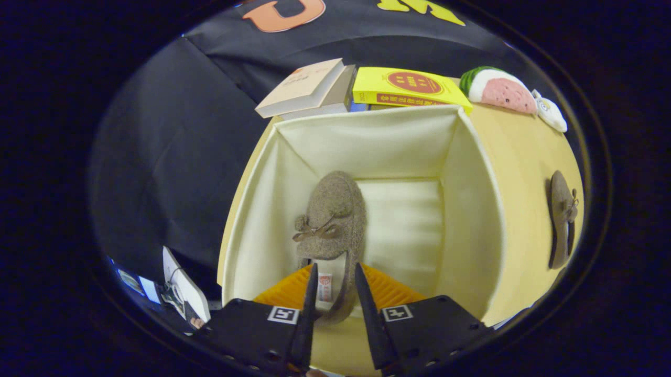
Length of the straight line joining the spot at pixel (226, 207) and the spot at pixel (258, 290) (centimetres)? 77.9 cm
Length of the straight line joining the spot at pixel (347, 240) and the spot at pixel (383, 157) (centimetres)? 11.0 cm
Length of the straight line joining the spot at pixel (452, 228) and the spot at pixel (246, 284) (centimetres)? 21.7 cm
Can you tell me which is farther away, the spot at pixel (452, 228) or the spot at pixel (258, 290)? The spot at pixel (452, 228)
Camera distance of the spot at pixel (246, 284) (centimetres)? 11.0 cm
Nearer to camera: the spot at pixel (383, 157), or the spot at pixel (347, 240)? The spot at pixel (347, 240)
